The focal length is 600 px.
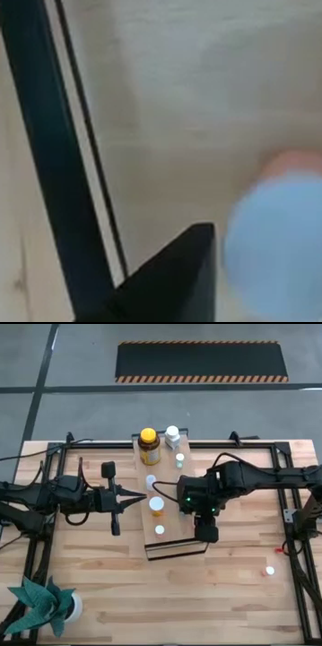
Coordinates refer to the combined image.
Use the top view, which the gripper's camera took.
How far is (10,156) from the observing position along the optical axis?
1.127 ft

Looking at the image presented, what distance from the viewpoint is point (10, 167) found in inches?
13.56

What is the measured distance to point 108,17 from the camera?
170 millimetres

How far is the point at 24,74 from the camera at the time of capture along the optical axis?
5.69 inches

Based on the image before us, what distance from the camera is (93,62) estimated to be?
0.172 meters

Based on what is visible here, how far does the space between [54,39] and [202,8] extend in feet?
0.134

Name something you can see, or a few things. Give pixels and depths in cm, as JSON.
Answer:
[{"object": "white-capped pink bottle", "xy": [295, 250], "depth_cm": 10.3}]

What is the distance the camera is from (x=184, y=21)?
165mm

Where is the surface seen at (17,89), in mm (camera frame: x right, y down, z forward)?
(-32, -16, 145)

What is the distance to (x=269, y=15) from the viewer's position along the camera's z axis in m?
0.160

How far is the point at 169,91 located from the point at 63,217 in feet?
0.153

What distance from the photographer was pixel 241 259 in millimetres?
105

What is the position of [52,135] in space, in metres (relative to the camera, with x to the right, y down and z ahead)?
(-0.024, -0.006, 0.145)
